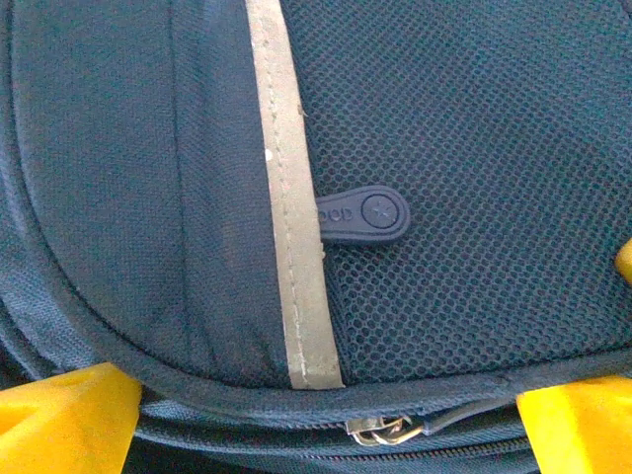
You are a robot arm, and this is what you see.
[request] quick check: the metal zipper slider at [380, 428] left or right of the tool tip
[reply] Right
